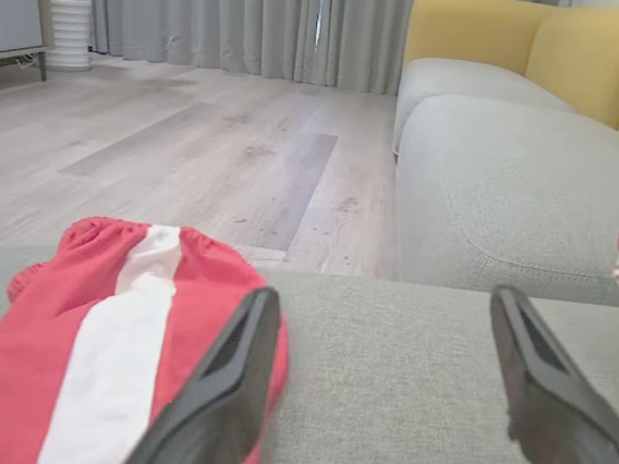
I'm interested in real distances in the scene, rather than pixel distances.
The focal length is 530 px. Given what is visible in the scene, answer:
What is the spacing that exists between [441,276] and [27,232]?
3.291ft

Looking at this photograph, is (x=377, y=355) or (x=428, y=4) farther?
(x=428, y=4)

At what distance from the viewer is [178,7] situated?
11.703 feet

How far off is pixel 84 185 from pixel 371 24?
2.435 m

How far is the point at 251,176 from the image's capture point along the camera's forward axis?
1758 millimetres

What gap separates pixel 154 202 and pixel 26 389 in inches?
51.59

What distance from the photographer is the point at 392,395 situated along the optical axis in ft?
0.888

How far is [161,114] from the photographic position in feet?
7.765

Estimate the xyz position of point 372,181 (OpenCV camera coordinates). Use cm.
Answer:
(21.8, -17.4, 182.9)

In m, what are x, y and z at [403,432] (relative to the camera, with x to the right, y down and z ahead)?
(0.045, 0.096, 0.246)

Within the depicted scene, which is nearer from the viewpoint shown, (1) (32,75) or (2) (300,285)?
(2) (300,285)

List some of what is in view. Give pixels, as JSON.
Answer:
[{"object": "yellow-backed sofa", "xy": [533, 41]}]

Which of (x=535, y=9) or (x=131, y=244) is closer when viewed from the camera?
(x=131, y=244)

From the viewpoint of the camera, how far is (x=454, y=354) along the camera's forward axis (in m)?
0.309

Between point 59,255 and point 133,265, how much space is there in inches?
1.65

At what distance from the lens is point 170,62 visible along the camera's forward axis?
12.133 ft

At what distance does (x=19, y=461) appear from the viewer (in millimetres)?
200

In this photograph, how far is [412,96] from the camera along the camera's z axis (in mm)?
1753
